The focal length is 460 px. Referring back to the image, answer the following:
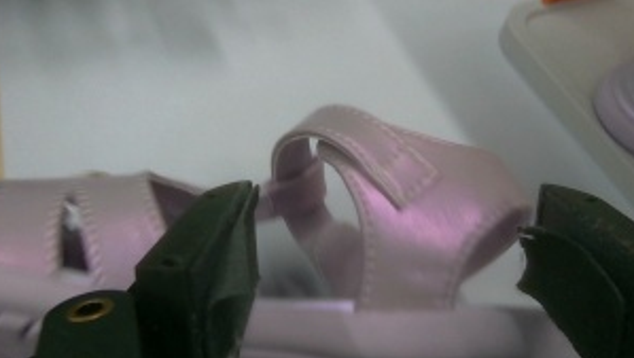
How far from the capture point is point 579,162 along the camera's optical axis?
0.193m

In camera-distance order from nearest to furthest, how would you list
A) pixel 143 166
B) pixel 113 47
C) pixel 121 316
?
pixel 121 316 → pixel 143 166 → pixel 113 47

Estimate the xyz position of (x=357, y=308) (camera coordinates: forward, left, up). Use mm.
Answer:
(94, -8, -27)

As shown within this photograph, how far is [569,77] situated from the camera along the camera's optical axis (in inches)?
8.15

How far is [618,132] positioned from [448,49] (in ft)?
0.291

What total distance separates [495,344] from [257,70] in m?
0.166

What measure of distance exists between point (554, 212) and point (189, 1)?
0.712 feet

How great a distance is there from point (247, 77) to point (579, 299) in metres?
0.173

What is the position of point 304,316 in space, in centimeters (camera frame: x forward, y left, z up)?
(9.5, 0.3, -2.9)

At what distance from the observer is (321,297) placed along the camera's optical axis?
0.162 metres

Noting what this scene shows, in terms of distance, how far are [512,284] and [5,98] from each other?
0.223 m

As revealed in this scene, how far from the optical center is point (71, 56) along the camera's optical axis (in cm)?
22.2

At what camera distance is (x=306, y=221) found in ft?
0.482

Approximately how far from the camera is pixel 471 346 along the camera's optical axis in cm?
10.6

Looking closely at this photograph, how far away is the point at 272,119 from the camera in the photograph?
0.204 meters

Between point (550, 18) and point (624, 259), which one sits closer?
point (624, 259)

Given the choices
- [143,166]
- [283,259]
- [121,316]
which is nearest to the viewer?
[121,316]

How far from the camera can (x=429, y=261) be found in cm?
9.3

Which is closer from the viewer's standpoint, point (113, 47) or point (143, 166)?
point (143, 166)

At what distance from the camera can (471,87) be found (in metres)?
0.215

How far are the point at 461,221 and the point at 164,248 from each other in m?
0.058

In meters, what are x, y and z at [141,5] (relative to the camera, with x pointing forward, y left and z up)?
(0.242, 0.089, 0.089)

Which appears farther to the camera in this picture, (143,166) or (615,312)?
(143,166)
